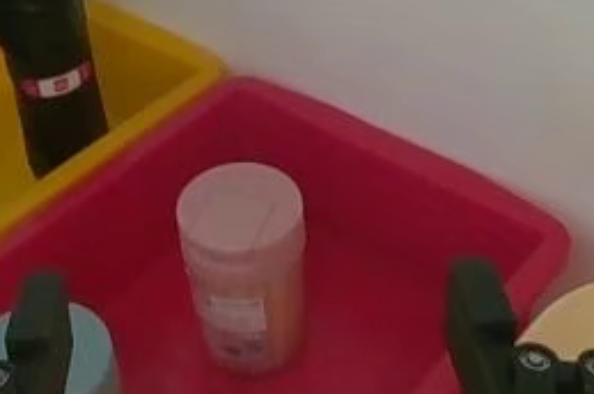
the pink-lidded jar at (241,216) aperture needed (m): 0.044
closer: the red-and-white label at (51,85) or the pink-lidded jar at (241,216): pink-lidded jar
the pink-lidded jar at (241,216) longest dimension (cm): 8.6
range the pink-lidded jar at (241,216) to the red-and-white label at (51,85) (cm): 13.6
